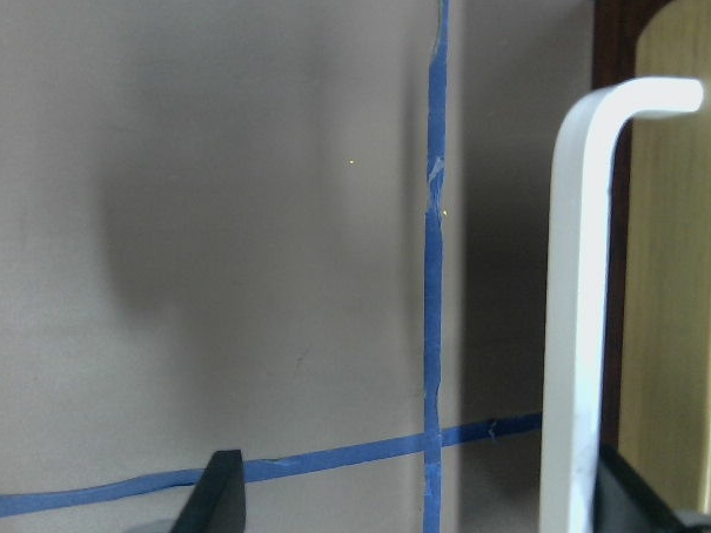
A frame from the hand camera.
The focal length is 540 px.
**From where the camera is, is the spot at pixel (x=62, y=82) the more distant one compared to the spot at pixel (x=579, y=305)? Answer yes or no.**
yes

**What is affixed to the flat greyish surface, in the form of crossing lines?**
Strips of blue tape are on the greyish surface.

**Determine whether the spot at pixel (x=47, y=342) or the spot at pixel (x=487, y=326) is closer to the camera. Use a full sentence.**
Comparing how far the spot at pixel (x=47, y=342) and the spot at pixel (x=487, y=326) are from the camera, the nearer is the spot at pixel (x=47, y=342).

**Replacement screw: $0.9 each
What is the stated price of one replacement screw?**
The stated price of one replacement screw is $0.9.

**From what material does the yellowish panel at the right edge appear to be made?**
Wood

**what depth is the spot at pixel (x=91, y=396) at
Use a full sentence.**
The spot at pixel (x=91, y=396) lies at roughly 23.8 cm from the camera.

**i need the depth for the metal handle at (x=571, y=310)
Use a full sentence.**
The metal handle at (x=571, y=310) appears at a camera distance of 13.7 cm.

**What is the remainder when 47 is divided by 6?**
Five

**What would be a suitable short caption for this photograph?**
Pale handle above a taped surface

